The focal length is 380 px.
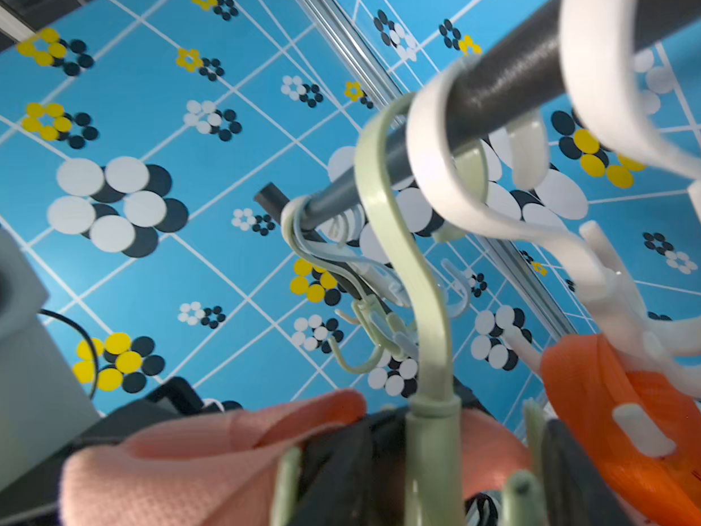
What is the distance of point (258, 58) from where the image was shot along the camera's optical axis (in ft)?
2.070

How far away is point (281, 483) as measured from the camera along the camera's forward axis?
0.345 ft

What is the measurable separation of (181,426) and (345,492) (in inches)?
2.54

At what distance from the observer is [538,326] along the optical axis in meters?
0.766

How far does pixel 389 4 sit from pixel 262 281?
434 mm

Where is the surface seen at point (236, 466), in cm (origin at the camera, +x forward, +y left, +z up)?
(11.0, 2.6, -4.7)

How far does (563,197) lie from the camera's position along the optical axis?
0.462 metres

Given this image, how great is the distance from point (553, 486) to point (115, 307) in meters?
0.670

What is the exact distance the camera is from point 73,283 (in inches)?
24.84

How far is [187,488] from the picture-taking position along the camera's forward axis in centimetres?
10.7

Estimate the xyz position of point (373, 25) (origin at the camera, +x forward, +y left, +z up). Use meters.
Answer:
(0.556, -0.036, 0.336)

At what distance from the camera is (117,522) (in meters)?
0.107

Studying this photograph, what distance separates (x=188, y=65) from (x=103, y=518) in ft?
2.081

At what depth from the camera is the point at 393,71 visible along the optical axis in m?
0.593

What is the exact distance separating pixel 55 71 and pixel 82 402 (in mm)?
576

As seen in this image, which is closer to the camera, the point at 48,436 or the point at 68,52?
the point at 48,436

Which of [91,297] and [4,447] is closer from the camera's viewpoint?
[4,447]

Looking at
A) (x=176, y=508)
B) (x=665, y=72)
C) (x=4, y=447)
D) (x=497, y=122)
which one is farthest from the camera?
(x=665, y=72)

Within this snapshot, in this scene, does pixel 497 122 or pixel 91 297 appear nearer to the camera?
pixel 497 122

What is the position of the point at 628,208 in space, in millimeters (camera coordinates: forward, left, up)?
(380, -326, 59)

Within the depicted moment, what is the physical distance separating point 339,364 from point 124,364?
0.987 feet

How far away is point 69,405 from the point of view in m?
0.180

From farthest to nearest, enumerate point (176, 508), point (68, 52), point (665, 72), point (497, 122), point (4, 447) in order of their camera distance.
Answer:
point (68, 52) → point (665, 72) → point (4, 447) → point (176, 508) → point (497, 122)
